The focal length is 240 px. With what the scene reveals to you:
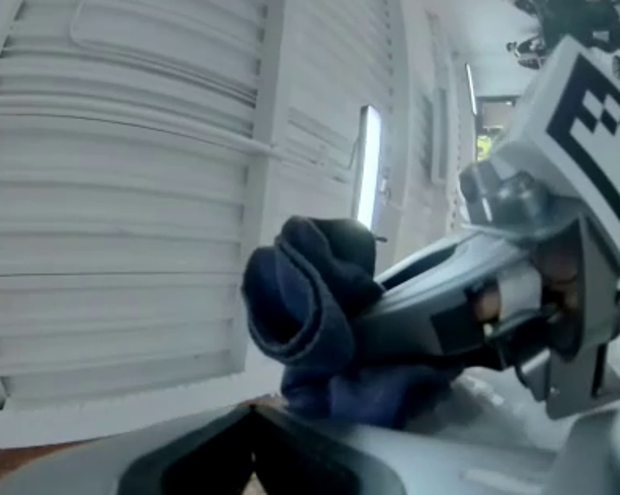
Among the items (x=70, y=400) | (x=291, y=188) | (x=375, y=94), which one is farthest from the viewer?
(x=375, y=94)

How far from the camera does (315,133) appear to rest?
164.9cm

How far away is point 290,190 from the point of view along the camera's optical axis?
1526 millimetres

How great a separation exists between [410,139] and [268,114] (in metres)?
1.703

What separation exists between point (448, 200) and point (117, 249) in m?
3.764

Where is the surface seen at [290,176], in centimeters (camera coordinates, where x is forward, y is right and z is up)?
(151.3, -11.1, 44.5)

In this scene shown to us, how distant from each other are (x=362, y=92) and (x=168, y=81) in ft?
5.431

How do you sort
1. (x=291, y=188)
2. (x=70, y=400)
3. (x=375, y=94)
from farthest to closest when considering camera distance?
(x=375, y=94)
(x=291, y=188)
(x=70, y=400)

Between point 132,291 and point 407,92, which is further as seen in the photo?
point 407,92

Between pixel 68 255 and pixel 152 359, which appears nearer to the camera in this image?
pixel 68 255

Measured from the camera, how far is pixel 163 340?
102.1cm

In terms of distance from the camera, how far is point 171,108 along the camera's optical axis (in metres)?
0.964

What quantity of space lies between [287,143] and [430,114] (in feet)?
8.896

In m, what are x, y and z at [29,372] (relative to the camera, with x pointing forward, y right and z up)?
(0.502, -1.232, -0.528)

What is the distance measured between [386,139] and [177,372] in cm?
263.9

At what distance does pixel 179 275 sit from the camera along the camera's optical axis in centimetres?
106.9

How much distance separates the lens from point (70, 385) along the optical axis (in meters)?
0.648

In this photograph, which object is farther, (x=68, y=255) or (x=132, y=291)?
(x=132, y=291)

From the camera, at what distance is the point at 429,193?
329.3 cm

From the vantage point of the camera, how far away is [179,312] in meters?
1.081

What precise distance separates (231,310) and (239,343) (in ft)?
0.671

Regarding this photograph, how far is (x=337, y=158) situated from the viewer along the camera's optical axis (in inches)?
72.56

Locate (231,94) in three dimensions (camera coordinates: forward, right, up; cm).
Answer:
(118.5, -37.1, 85.1)
